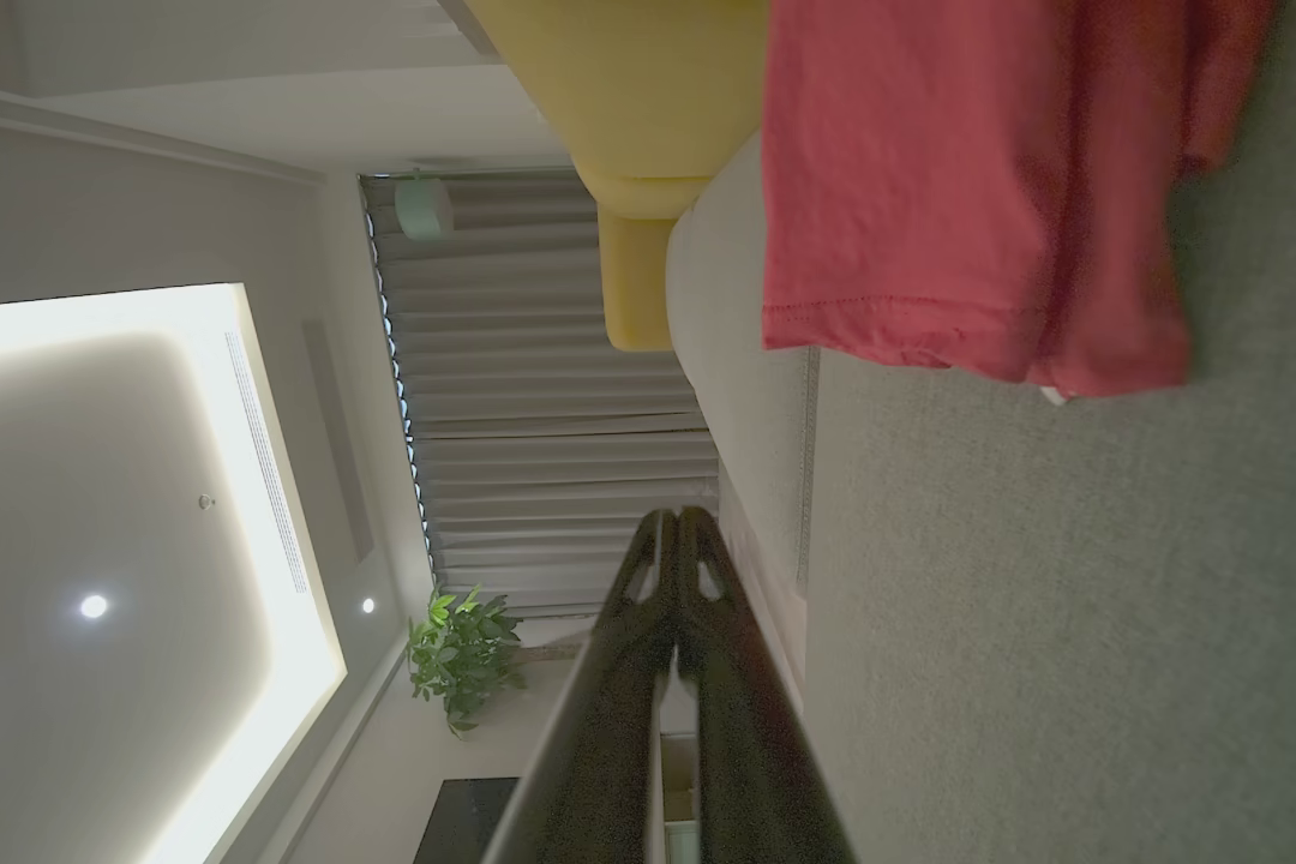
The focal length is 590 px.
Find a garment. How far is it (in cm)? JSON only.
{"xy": [988, 130], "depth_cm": 12.4}
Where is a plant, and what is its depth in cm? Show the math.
Location: (460, 652)
Opposite edges: (411, 669), (513, 656)
Size in pixels = sqrt((513 - 411)^2 + (669 - 656)^2) = 103 px
Actual size ≈ 56.4 cm
Depth = focal length * actual size / size in pixels = 590 * 56.4 / 103 = 323.1 cm
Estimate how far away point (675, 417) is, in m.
3.727
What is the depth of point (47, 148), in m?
1.707
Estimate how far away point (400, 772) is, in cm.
295.5
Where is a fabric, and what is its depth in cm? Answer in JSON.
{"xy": [753, 382], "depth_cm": 68.3}
